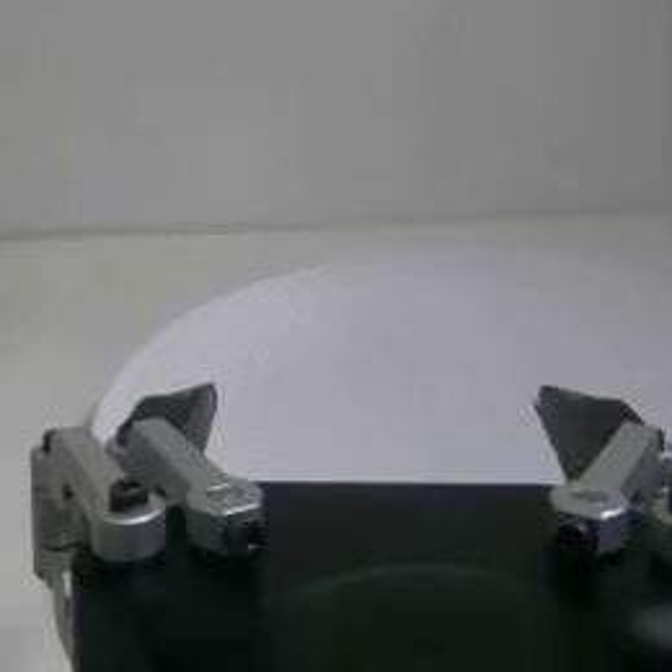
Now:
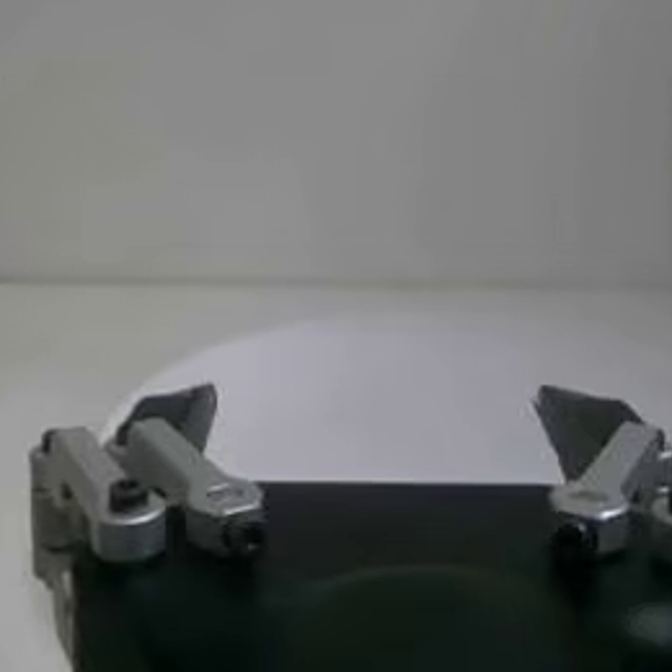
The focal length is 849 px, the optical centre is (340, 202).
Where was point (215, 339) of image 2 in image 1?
[220, 290]
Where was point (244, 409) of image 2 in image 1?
[252, 362]
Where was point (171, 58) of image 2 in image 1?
[158, 1]
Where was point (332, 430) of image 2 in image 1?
[343, 378]
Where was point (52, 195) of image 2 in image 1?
[49, 150]
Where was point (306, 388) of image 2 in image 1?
[315, 336]
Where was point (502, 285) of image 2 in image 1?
[514, 215]
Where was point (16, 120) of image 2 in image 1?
[5, 76]
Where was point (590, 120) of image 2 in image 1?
[598, 39]
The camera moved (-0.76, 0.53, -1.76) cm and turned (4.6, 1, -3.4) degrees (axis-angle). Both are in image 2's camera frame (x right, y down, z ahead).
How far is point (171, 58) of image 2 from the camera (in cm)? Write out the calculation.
In image 1: (158, 1)
Lens distortion: small
Without the rotation = (158, 1) rotated by (-4.6, -1, 3.4) degrees = (156, 60)
Disparity in x = 156 - 171 = -15 px
Pixels from centre = 156 - 340 = -184 px
Depth = (focal length × move right - pixels from centre × move ahead) / disparity = (849 × (-0.76) - (-184) × (-1.76)) / (-15) = (-645.24 - 323.84) / (-15) = -969.08 / (-15) = 64.6 cm
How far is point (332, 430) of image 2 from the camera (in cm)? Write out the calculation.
In image 1: (343, 378)
Lens distortion: small
Without the rotation = (343, 378) rotated by (-4.6, -1, 3.4) degrees = (315, 450)
Disparity in y = 450 - 430 = 20 px
Pixels from centre = 450 - 202 = 248 px
Depth = (focal length × move down - pixels from centre × move ahead) / disparity = (849 × 0.53 - 248 × (-1.76)) / 20 = (449.97 - (-436.48)) / 20 = 886.45 / 20 = 44.3 cm
